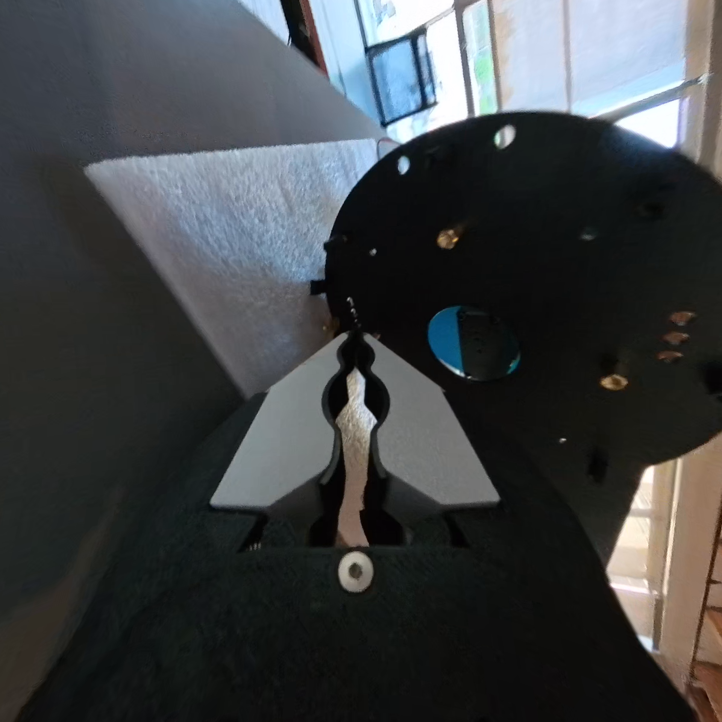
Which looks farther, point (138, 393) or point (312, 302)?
point (312, 302)

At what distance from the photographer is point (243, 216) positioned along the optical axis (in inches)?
4.68

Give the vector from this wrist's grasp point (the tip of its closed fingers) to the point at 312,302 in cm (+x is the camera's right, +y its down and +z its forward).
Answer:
(-2.3, -1.7, 0.2)

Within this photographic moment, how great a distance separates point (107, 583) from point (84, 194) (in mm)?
84

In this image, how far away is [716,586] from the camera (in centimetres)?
359.0

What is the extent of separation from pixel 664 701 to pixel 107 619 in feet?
0.268

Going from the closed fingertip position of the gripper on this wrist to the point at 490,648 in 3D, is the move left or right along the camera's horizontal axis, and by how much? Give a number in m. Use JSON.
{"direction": "right", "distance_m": 0.020}

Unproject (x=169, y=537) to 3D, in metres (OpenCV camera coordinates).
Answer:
(-0.037, 0.034, 0.059)

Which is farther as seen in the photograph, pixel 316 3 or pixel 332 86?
pixel 316 3

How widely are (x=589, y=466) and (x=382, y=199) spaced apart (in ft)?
0.465

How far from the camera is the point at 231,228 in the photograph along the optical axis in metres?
0.112

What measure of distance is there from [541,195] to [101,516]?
0.137m

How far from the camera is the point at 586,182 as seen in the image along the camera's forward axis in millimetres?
78

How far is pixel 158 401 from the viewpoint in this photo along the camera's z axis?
0.271ft

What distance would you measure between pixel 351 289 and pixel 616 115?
377.3cm

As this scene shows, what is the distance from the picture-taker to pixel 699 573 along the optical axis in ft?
11.656

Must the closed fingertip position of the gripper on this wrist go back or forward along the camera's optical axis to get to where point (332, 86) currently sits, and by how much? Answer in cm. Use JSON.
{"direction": "forward", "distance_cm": 7.1}

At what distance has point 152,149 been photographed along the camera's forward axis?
9.0 centimetres

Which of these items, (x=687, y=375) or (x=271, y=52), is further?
(x=271, y=52)

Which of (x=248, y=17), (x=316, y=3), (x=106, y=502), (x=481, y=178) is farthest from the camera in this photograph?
(x=316, y=3)

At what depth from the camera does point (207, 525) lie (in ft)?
0.199

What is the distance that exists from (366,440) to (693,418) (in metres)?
0.144

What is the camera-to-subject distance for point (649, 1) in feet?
7.310

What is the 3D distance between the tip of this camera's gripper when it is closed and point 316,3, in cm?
171.7

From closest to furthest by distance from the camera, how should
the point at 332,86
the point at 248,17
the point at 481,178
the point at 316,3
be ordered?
the point at 481,178 < the point at 248,17 < the point at 332,86 < the point at 316,3

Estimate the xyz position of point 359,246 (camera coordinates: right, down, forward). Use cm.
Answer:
(-0.1, -5.0, 13.2)

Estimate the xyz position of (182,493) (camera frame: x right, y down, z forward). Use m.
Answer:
(-0.039, 0.029, 0.067)
